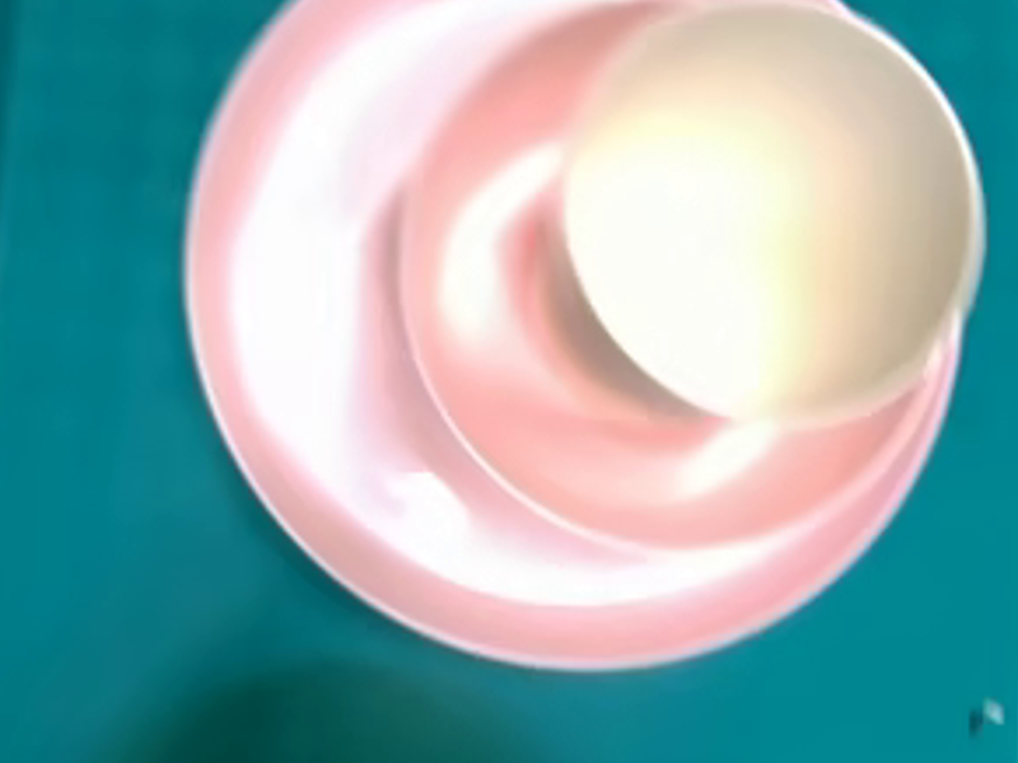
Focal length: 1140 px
Query: will need to grip the white cup at column 767, row 173, how wide is it
Give it in cm.
Result: 7.5cm.
Query: Quick one: depth of the white cup at column 767, row 173? Give it in cm.
Result: 19.6cm.
